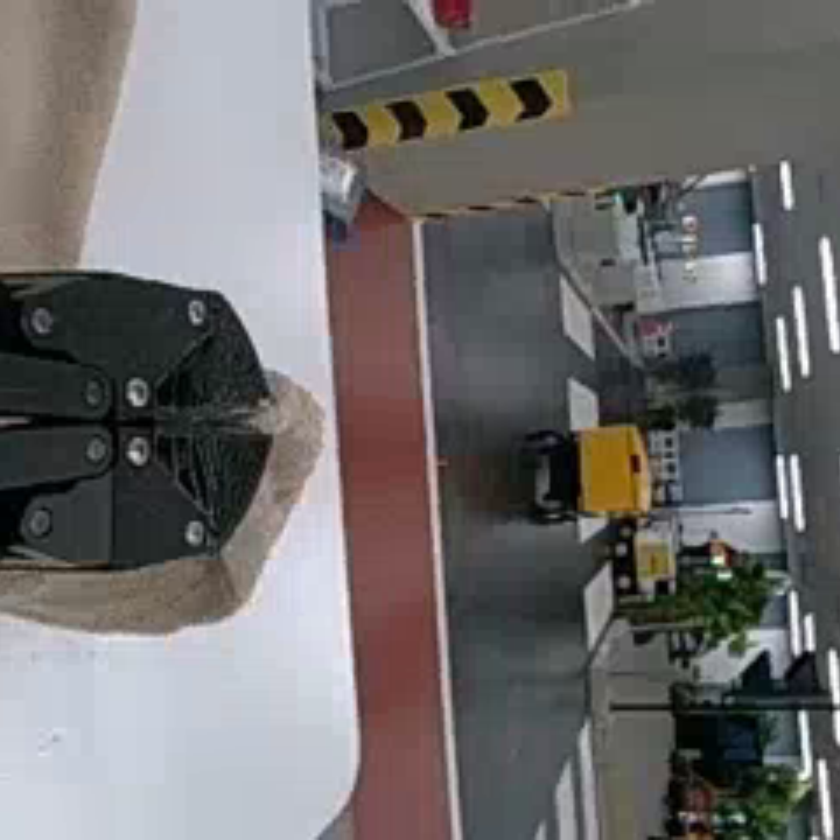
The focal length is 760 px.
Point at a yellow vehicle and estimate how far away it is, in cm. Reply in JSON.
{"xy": [593, 481], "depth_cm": 475.3}
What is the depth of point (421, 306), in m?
3.236
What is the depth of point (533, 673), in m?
4.491
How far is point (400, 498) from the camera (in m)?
2.813
